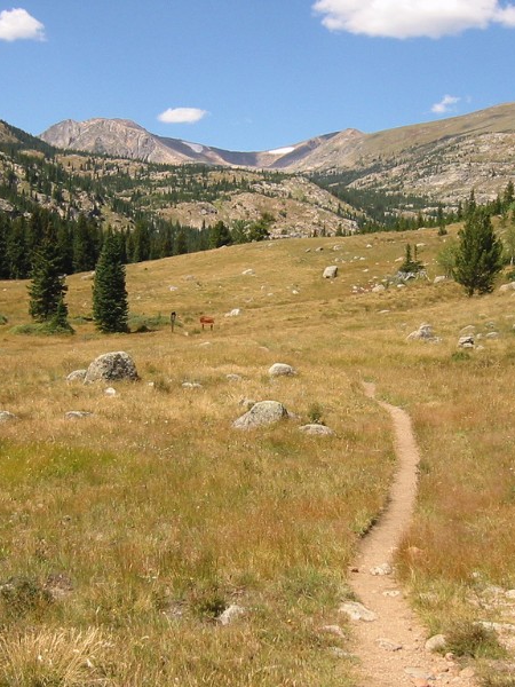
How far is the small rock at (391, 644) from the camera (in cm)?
696.7
